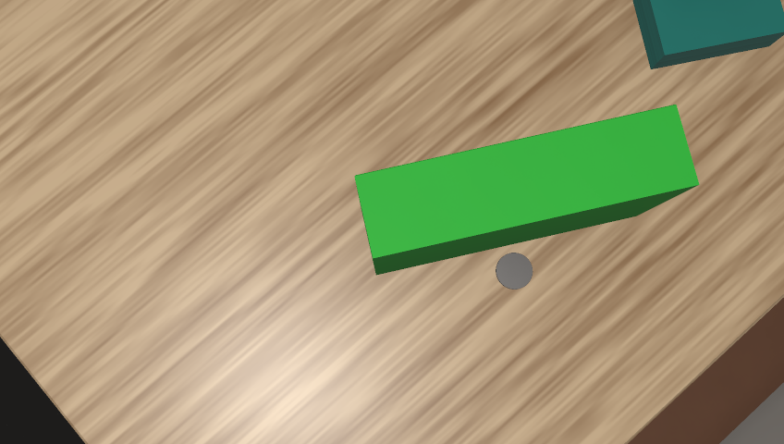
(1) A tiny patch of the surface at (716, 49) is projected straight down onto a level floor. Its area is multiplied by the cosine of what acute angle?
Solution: ~89°
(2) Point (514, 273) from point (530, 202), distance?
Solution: ~10.5 cm
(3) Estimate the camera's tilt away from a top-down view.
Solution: ~8°
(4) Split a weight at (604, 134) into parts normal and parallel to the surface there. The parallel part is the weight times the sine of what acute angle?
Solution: ~0°
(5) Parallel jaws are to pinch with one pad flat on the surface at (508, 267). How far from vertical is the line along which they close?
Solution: ~0°
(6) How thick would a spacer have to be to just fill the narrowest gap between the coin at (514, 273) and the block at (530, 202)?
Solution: ~0.5 cm
